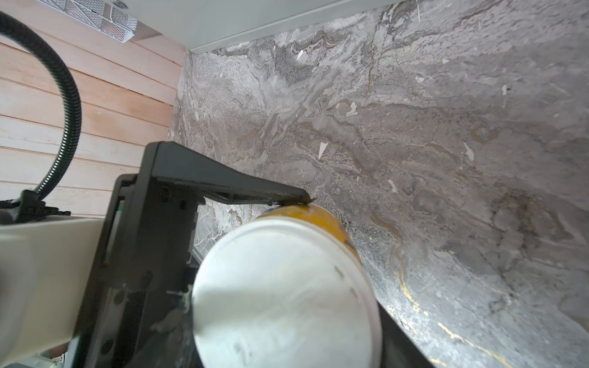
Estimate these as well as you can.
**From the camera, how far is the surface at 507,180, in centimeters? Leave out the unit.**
15.5

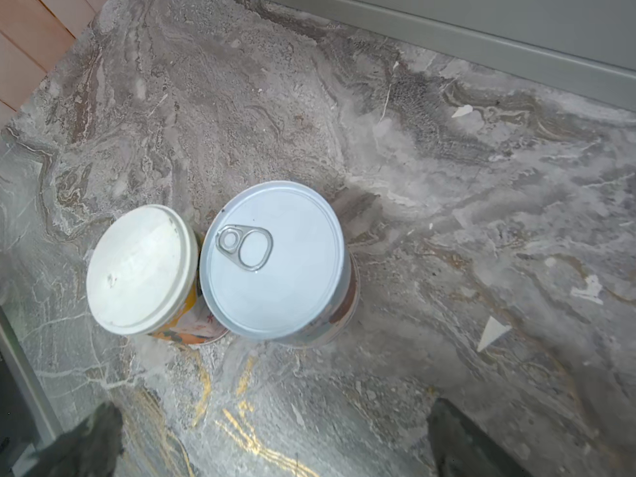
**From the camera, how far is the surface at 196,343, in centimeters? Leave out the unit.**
21.1

